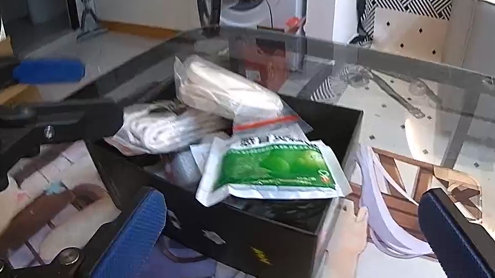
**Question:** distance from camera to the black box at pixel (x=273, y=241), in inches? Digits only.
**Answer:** 5.9

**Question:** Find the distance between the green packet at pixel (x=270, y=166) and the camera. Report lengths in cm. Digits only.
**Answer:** 17.0

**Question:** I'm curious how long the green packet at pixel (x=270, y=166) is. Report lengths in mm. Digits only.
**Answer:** 79

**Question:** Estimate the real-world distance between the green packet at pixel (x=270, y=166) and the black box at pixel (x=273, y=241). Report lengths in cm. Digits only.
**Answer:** 4.2

